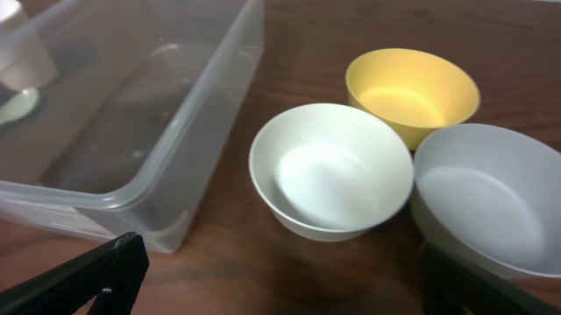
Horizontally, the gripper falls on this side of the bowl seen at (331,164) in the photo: left
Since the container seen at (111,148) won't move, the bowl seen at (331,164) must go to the left in the image to meet it.
